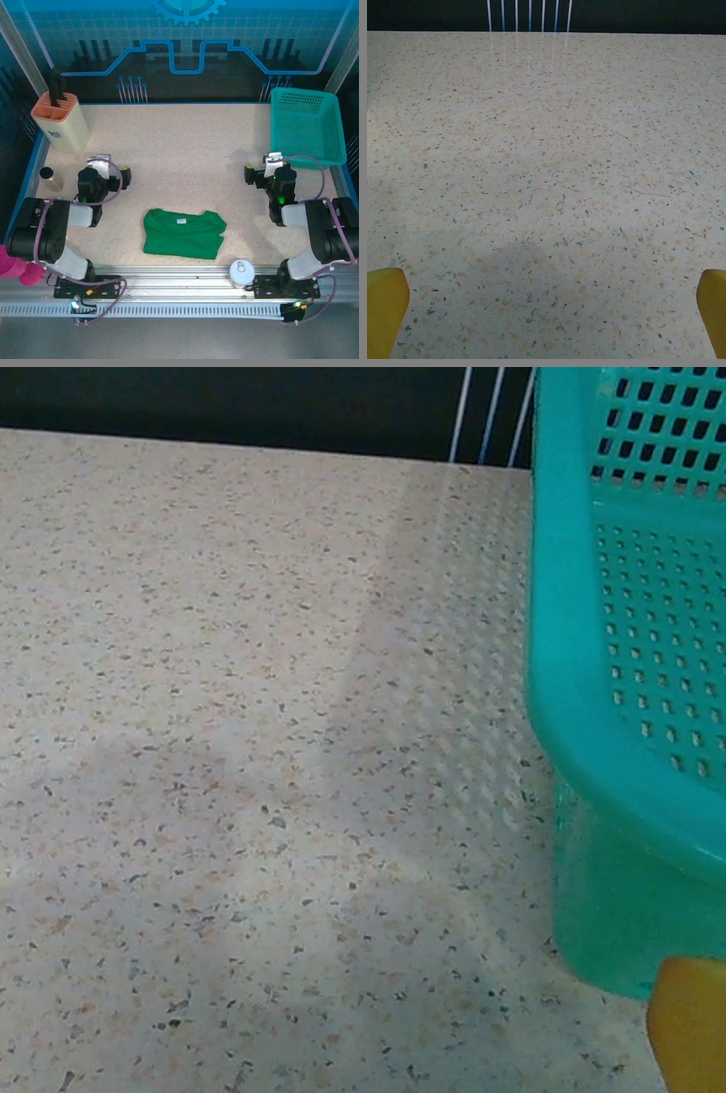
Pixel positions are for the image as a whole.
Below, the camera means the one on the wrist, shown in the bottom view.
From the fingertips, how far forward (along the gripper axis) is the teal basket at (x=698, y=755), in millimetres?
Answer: 151
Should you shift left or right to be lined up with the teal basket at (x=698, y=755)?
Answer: right
